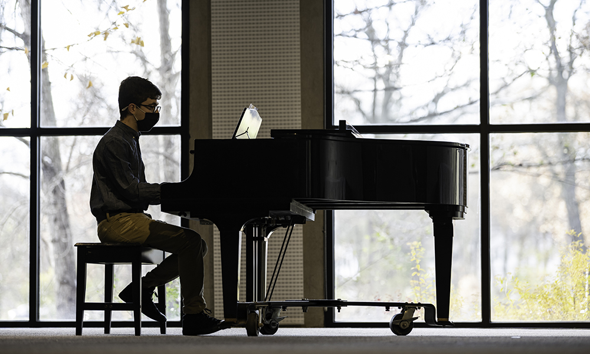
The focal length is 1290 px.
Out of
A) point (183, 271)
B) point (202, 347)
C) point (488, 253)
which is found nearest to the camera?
point (202, 347)

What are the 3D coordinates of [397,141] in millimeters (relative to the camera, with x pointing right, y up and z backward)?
(503, 172, -6324)

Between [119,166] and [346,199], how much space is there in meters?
1.18

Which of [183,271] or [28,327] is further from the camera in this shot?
[28,327]

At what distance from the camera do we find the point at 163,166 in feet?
30.9

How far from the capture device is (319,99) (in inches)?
363

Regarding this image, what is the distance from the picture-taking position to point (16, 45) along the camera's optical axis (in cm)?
973

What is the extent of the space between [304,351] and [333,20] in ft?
17.8

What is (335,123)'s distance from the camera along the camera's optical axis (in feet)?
30.7

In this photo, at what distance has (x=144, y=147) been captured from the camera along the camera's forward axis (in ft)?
31.1

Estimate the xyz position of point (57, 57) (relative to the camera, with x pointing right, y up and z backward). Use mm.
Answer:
(-1780, 895, -9695)

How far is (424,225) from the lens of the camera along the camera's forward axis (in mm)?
9180

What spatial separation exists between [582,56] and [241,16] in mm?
2440

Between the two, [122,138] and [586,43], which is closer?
[122,138]

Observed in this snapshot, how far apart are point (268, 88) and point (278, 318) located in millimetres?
2546

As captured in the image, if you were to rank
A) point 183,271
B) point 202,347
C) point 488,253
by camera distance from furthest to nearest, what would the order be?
point 488,253
point 183,271
point 202,347

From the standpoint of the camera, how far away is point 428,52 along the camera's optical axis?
369 inches

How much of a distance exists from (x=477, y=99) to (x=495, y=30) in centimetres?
52

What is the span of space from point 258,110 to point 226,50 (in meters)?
0.50

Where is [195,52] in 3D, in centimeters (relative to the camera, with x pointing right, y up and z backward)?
(-72, 90, -940)

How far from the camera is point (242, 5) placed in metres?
9.30

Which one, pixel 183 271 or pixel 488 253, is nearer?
pixel 183 271

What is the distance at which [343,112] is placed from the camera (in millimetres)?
9383
